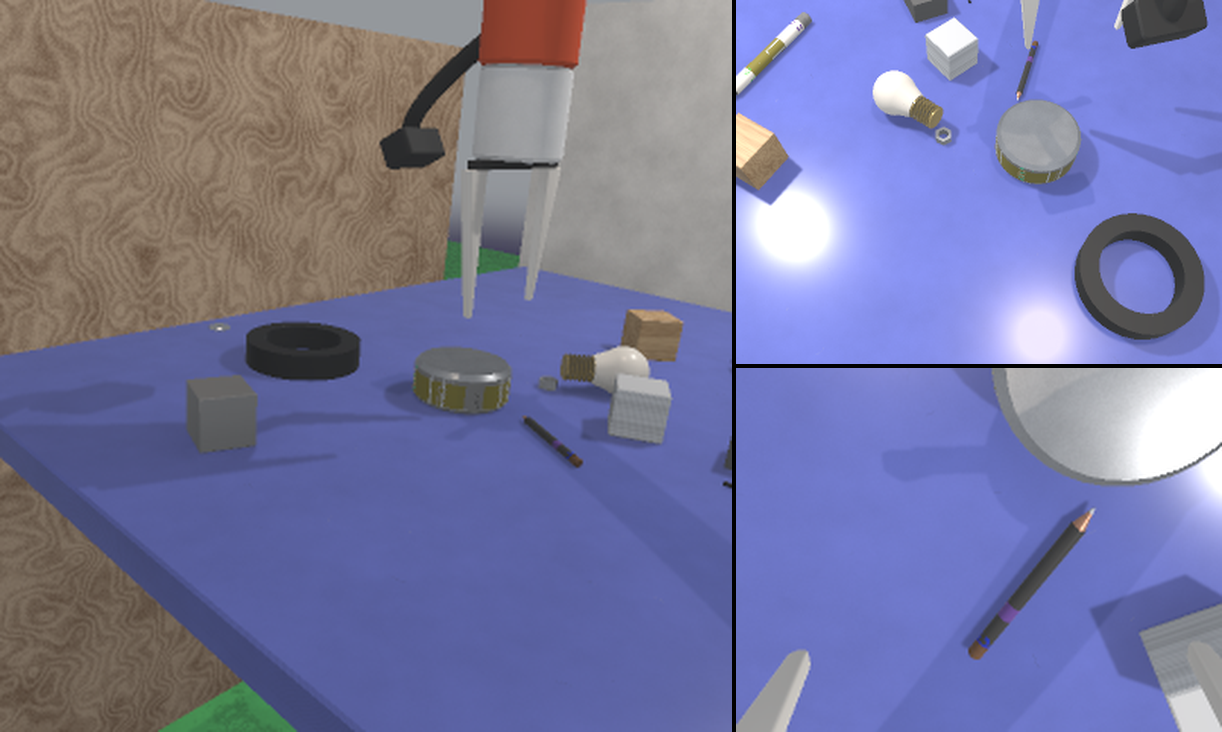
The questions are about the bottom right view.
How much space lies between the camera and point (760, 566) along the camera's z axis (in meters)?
0.23

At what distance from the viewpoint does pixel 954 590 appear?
9.47 inches

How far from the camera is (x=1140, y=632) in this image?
25.1 cm

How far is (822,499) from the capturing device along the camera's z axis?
217 millimetres

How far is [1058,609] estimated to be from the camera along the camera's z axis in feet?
0.81

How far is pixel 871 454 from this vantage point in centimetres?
20.8

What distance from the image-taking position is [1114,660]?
26.2cm
